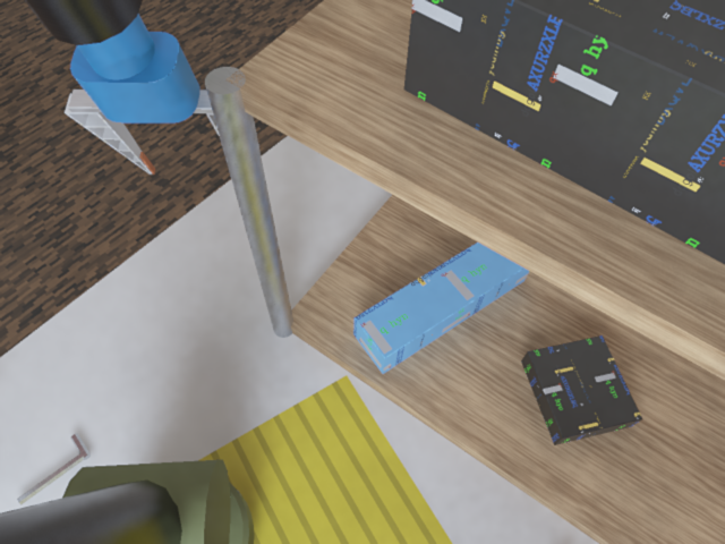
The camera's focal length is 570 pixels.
point (385, 200) vs the box at (434, 304) depth delta: 0.131 m
measured depth of the hex key at (60, 472): 0.488 m
how much farther point (178, 188) is than point (284, 323): 1.119 m
more distant: point (322, 58) or point (641, 396): point (641, 396)
point (701, 413) depth estimate: 0.514 m
point (706, 498) z distance from camera: 0.476 m
measured distance the box at (434, 304) to the hex key at (60, 472): 0.358 m
